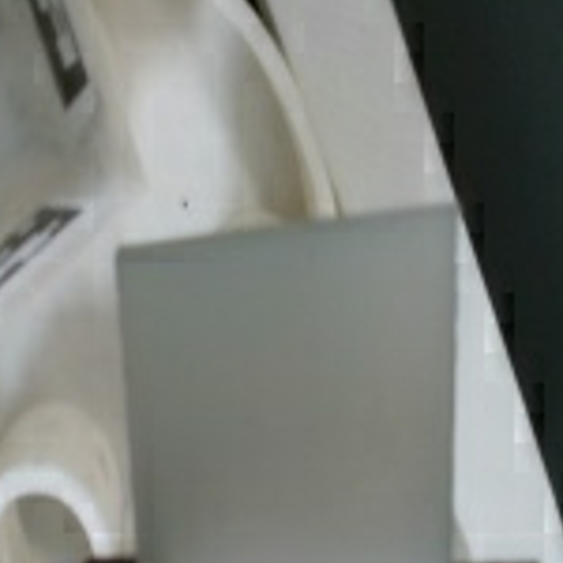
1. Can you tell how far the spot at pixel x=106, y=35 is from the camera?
It's roughly 131 millimetres from the lens.
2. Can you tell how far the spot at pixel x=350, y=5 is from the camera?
It's roughly 118 millimetres from the lens.
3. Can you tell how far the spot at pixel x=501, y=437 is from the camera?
It's roughly 139 millimetres from the lens.
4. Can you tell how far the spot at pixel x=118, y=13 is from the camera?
It's roughly 132 millimetres from the lens.
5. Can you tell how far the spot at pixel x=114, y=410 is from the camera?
It's roughly 149 millimetres from the lens.
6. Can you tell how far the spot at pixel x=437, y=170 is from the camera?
It's roughly 126 millimetres from the lens.
